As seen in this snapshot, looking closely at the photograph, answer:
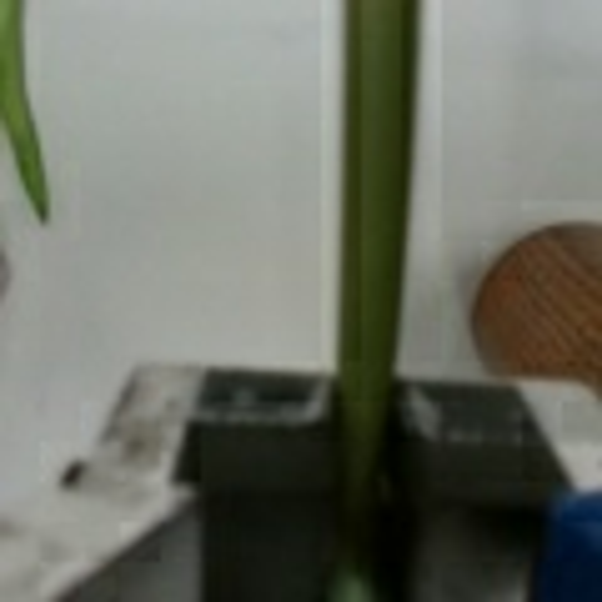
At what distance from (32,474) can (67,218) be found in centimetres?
13.2

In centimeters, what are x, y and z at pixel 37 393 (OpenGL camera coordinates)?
(-13.7, -3.3, -36.4)

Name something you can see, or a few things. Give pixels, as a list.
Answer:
- thin green flower stem (373, 253)

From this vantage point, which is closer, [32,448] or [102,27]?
[102,27]

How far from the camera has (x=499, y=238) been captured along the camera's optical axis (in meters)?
0.34

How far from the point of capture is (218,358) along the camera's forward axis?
360mm

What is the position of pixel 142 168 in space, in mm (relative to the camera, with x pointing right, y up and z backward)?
(-79, 68, -329)

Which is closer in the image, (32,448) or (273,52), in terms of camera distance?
(273,52)

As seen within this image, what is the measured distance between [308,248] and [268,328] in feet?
0.14

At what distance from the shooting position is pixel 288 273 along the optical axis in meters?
0.35

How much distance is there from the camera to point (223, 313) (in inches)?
13.87

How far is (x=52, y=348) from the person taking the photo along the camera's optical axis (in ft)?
1.17

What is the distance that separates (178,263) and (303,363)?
0.07 metres

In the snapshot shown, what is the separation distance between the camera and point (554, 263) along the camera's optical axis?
306 millimetres

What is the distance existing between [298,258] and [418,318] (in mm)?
63

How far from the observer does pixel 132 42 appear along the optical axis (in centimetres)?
31.2

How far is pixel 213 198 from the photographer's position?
0.33 m
